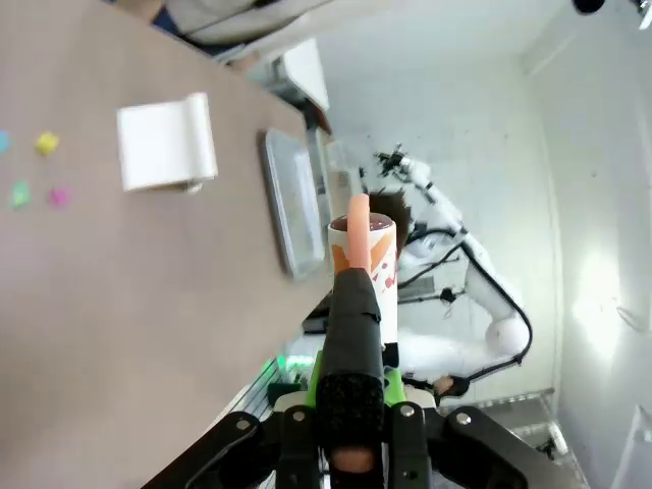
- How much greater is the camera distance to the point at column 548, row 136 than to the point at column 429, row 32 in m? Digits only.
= 0.54
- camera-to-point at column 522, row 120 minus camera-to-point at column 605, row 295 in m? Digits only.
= 0.85
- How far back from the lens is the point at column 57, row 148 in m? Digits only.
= 0.29
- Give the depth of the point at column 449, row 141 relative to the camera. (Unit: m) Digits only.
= 3.68
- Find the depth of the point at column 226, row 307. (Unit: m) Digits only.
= 0.57
